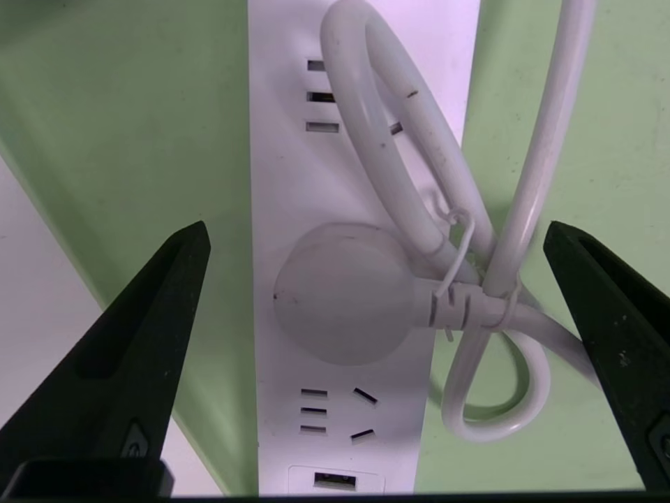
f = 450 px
Q: Estimate the distance from the camera to the strip at 286,174. (Unit: cm) Just the number.
A: 10.5
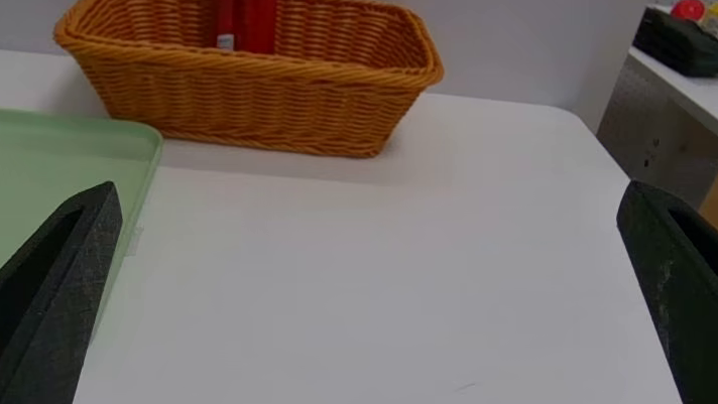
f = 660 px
Q: Estimate the distance from the camera to point 47,93. (Unit: cm) Just the number.
A: 57.0
